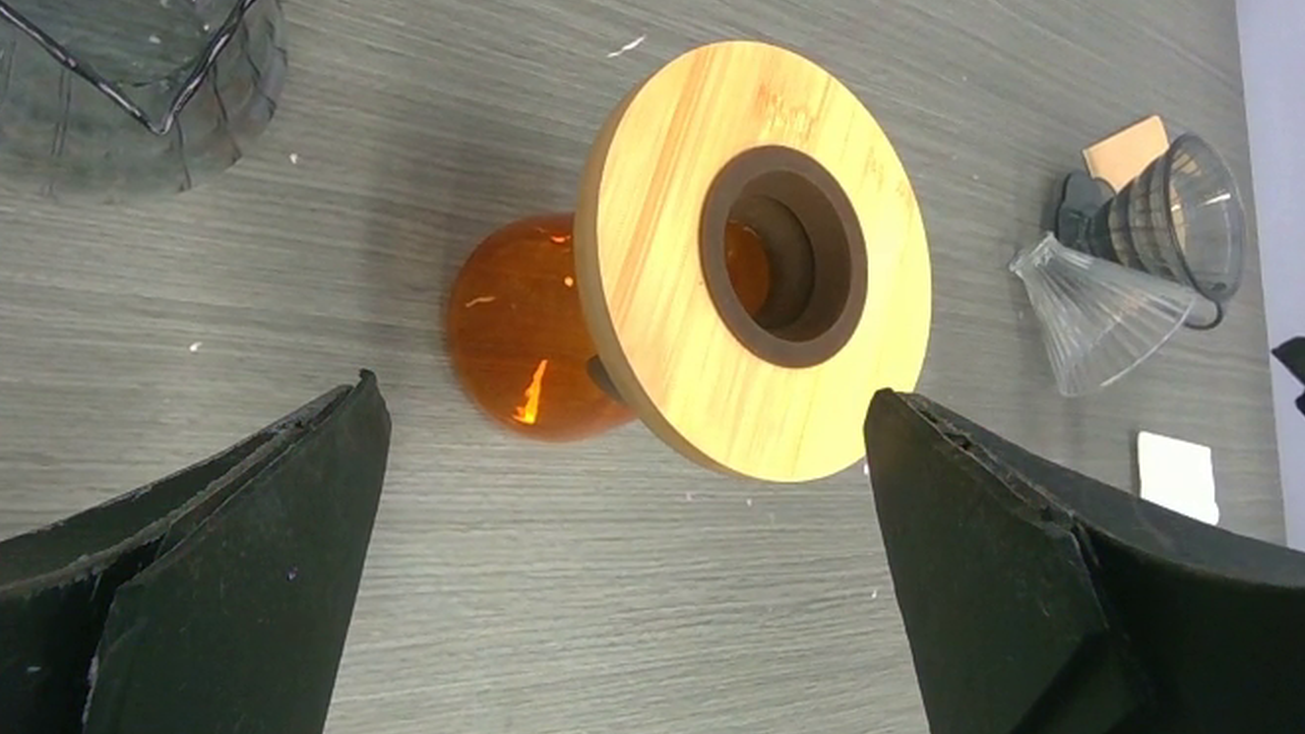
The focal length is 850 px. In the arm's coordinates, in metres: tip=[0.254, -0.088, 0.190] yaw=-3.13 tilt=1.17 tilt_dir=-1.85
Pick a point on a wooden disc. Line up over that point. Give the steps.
Wooden disc: at (743, 140)
Spot straight below the gripper: (345, 442)
Offset right in the picture ≈ 0.059 m
Offset up in the picture ≈ 0.075 m
Picture right, in the arm's axes = (cos(yaw), sin(yaw)) = (cos(-3.13), sin(-3.13)) = (-1.000, -0.012)
Picture up, in the arm's axes = (-sin(yaw), cos(yaw)) = (0.012, -1.000)
Move = offset right × picture right + offset up × picture up = 0.059 × (-1.000, -0.012) + 0.075 × (0.012, -1.000) = (-0.058, -0.076) m
Target = tip + move = (0.254, -0.088) + (-0.058, -0.076) = (0.196, -0.164) m
Length of the move = √((-0.058)² + (-0.076)²) = 0.096 m
Lined up to begin with (within 0.02 m)? 0.096 ≥ 0.02, so no
